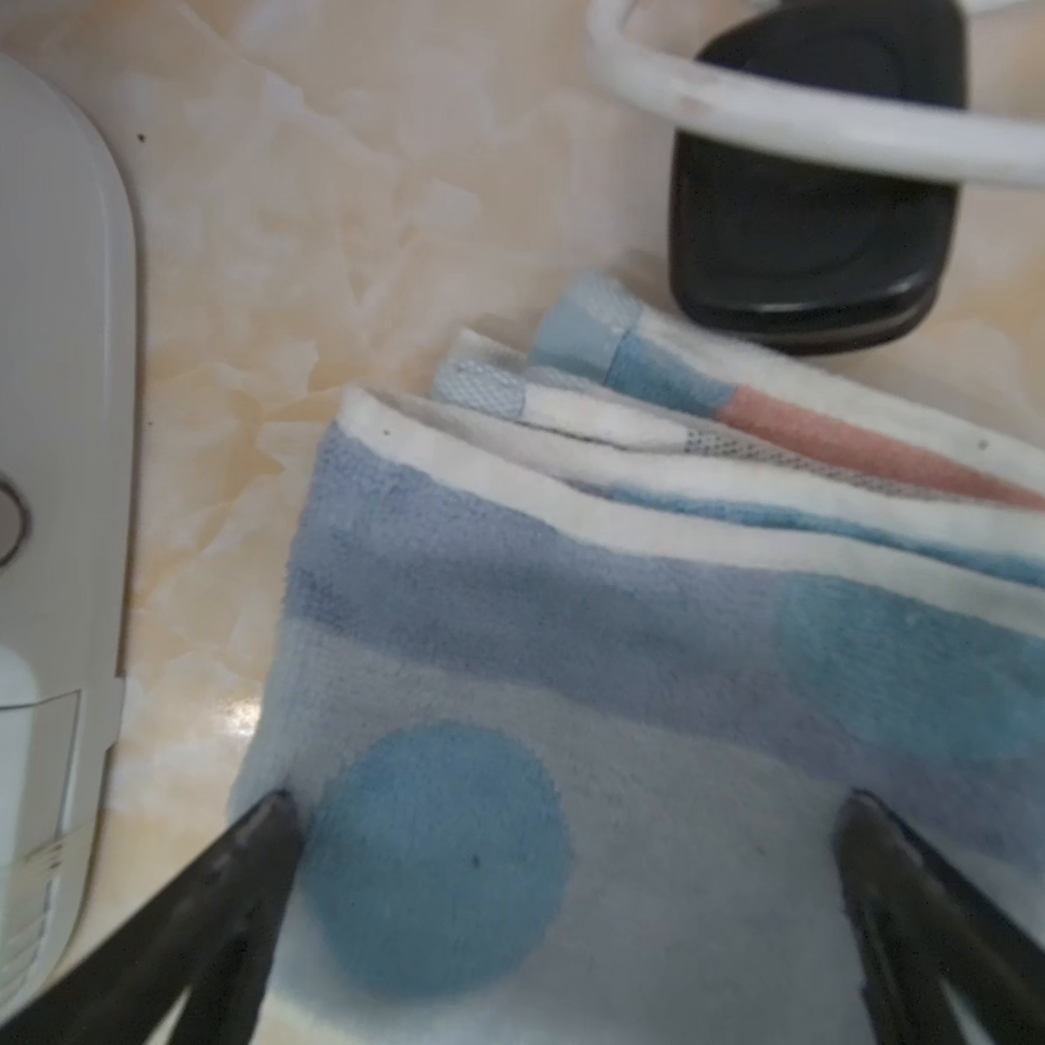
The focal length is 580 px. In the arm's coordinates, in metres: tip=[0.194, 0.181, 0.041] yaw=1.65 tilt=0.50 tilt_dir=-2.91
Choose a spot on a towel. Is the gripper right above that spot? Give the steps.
Towel: at (612, 647)
Where the gripper would land: (582, 757)
Error right in the picture ≈ 0.006 m
Error up in the picture ≈ 0.028 m
Picture right, in the arm's axes = (cos(yaw), sin(yaw)) = (cos(1.65), sin(1.65)) = (-0.079, 0.997)
Picture up, in the arm's axes = (-sin(yaw), cos(yaw)) = (-0.997, -0.079)
Move = error right * picture right + error up * picture up = 0.006 * (-0.079, 0.997) + 0.028 * (-0.997, -0.079) = (-0.028, 0.004) m
Goal = tip + move = (0.194, 0.181) + (-0.028, 0.004) = (0.166, 0.185) m
Length of the move = sqrt((-0.028)^2 + 0.004^2) = 0.028 m
Lined up (within 0.02 m)? 0.028 >= 0.02, so no
